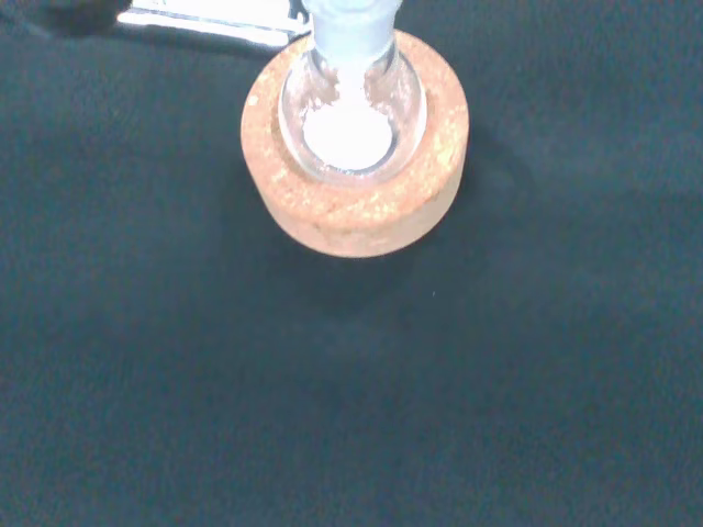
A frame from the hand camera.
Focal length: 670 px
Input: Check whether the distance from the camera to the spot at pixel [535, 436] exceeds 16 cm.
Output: Yes.
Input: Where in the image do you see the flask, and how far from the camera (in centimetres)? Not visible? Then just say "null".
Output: [349, 130], 22.1 cm
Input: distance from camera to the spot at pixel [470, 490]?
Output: 21.7 cm.
